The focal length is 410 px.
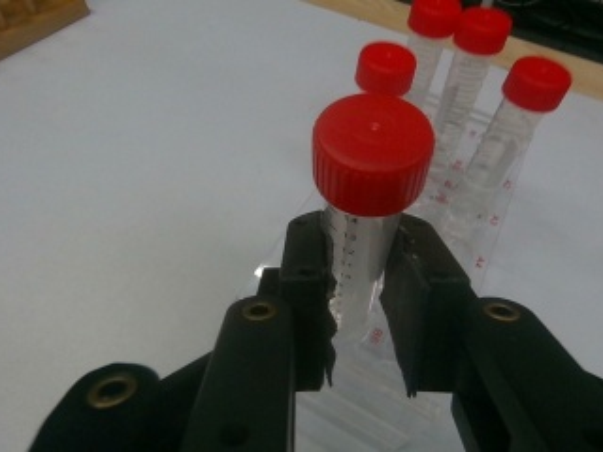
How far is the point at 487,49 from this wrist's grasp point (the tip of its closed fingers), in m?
0.11

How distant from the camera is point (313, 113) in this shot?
317mm

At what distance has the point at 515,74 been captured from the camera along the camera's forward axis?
0.468ft

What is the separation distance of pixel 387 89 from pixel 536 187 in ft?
0.62

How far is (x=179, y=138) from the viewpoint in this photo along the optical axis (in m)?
0.30

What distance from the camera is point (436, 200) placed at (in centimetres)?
18.1

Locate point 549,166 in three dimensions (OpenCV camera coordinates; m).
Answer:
(0.180, -0.043, 0.289)

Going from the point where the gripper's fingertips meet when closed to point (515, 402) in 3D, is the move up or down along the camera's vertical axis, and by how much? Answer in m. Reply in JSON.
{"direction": "down", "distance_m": 0.016}

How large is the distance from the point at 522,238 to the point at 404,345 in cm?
20.8

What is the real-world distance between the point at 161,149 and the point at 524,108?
23.3 cm

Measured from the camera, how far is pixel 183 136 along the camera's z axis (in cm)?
30.1

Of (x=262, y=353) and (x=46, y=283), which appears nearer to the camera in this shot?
(x=262, y=353)

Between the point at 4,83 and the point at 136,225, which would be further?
the point at 4,83

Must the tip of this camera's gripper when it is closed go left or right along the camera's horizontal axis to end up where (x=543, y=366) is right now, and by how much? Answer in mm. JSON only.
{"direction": "right", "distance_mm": 21}

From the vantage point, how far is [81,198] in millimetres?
266

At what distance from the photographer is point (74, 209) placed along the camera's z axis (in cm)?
26.0

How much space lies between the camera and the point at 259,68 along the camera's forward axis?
350 mm

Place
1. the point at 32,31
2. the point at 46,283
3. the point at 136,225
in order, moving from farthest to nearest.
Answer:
the point at 32,31 > the point at 136,225 > the point at 46,283

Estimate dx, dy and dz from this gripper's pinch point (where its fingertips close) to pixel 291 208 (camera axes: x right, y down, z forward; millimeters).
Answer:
(-19, -18, 152)

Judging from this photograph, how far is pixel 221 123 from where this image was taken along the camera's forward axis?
1.015 ft

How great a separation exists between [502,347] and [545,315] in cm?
19.7

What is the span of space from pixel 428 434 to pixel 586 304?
12.2 centimetres

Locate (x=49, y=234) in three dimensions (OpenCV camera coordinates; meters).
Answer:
(-0.150, 0.005, 0.249)

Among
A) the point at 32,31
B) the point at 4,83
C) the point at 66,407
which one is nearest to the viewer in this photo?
the point at 66,407

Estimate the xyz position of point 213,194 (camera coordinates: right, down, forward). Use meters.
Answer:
(-0.057, -0.020, 0.269)

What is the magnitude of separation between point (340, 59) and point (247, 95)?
0.09 metres
